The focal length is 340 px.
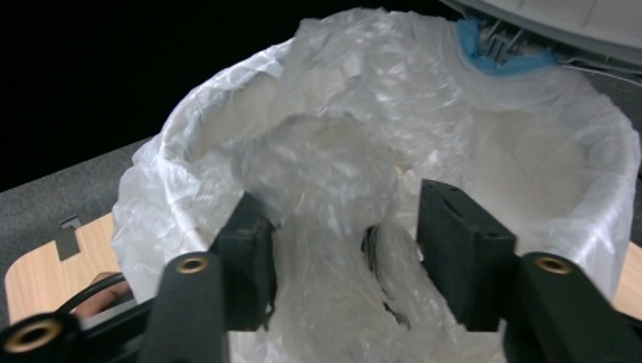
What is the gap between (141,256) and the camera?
0.506 ft

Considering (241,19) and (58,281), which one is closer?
(58,281)

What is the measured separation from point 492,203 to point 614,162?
0.328ft

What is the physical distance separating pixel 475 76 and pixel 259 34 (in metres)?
1.080

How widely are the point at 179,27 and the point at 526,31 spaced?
1.070 m

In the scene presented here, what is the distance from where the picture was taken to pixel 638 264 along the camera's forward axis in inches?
14.41

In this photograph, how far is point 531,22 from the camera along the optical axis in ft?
0.580

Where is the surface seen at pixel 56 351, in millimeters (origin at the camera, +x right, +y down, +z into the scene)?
(-42, 27, 52)

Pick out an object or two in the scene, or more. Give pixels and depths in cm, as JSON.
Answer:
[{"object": "liner", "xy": [535, 152], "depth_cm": 19.6}]

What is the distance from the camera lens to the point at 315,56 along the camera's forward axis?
204mm

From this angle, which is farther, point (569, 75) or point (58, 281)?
point (58, 281)

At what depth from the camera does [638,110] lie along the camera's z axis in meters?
1.414

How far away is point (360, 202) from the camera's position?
0.089 m

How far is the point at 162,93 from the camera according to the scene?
116.2cm

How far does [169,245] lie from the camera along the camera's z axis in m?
0.135

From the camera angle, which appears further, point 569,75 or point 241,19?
point 241,19

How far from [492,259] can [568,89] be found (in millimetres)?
151

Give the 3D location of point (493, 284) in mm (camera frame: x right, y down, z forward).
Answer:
(38, 23, 74)
